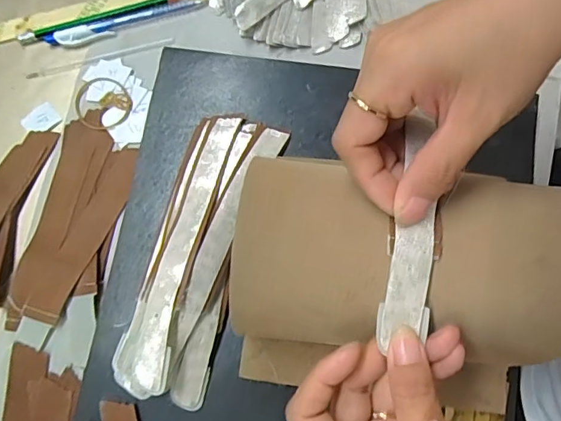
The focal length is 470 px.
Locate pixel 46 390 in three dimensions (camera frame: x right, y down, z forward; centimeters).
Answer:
(-17.0, 13.2, 35.4)

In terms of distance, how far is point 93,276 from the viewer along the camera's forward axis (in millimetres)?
370

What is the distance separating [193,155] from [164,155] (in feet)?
0.081

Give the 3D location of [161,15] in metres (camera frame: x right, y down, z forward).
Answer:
(-0.101, -0.167, 0.418)

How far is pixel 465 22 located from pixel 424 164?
58mm

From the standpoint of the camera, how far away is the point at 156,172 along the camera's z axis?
1.222 feet

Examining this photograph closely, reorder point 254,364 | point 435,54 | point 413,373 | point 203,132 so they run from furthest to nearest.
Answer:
1. point 203,132
2. point 254,364
3. point 413,373
4. point 435,54

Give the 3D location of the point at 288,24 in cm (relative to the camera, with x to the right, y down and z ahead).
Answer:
(0.8, -15.8, 40.6)

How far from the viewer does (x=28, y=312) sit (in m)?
0.355

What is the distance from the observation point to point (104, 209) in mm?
387

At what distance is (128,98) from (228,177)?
12.2 centimetres

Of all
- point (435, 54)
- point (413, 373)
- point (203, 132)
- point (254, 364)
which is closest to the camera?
point (435, 54)

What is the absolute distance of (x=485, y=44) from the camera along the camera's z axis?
181 mm

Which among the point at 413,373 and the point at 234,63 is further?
the point at 234,63

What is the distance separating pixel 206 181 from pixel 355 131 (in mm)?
173

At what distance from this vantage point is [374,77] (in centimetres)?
19.5

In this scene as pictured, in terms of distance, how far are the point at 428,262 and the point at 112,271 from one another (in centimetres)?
24.6

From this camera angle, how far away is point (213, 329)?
332 mm

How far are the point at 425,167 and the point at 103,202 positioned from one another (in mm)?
276

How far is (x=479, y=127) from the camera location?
195mm

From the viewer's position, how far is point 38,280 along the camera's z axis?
0.367m

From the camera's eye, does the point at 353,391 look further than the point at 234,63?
No
